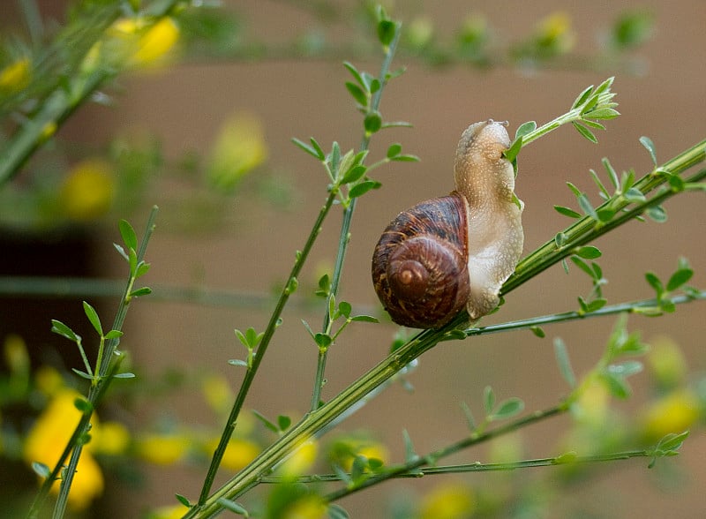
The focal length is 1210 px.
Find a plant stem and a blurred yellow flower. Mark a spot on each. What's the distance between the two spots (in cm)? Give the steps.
Plant stem: at (349, 219), depth: about 24.8 cm
Blurred yellow flower: at (56, 443), depth: about 35.0 cm
Offset across the image: about 10.5 cm
Depth offset = 35.0 - 24.8 = 10.2 cm
Total distance = sqrt(offset across the image^2 + depth offset^2) = sqrt(10.5^2 + 10.2^2) = 14.6 cm
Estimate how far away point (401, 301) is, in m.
0.26
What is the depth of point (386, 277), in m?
0.26
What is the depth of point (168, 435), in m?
0.37
